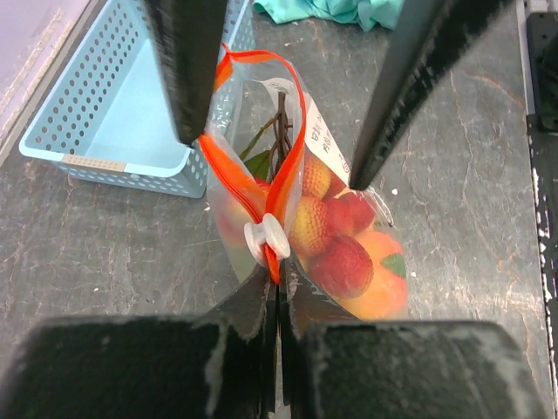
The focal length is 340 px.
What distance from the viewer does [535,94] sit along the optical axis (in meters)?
0.424

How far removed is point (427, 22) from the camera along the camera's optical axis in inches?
2.59

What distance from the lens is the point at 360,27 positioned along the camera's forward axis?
1.683 ft

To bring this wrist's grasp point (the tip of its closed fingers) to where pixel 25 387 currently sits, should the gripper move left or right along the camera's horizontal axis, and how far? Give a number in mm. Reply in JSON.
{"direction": "left", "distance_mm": 20}

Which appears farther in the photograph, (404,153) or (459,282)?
(404,153)

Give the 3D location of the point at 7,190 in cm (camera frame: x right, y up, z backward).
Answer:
(-38.6, 2.5, -46.9)

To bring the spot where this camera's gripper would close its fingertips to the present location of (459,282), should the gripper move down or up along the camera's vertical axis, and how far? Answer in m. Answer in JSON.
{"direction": "down", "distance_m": 0.057}

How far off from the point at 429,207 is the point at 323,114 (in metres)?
0.182

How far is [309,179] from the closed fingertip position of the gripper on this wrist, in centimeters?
7.2

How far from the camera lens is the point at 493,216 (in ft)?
1.222

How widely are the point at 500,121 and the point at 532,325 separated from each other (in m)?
0.241

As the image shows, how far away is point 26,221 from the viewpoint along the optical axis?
1.460 feet

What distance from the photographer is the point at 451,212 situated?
0.380 meters

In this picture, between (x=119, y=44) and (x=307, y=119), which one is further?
(x=119, y=44)

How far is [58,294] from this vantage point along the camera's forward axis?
39.7cm

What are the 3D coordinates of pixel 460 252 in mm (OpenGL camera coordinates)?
(188, -47, -361)

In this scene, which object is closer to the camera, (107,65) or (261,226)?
(261,226)

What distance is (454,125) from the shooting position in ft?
1.392

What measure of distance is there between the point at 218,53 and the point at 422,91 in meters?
0.064

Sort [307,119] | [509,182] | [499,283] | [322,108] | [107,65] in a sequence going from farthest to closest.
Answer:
[107,65] → [322,108] → [509,182] → [499,283] → [307,119]

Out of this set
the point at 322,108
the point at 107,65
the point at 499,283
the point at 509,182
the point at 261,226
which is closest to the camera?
the point at 261,226

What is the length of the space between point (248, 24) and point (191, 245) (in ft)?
1.040

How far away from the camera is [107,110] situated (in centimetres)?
50.0

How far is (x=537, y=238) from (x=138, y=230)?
0.453 m

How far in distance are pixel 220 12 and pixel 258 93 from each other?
0.400 metres

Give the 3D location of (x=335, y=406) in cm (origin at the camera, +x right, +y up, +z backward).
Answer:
(0.4, -1.7, -2.9)

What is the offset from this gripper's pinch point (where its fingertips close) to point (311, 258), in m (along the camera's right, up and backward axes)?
(0.019, -0.011, -0.057)
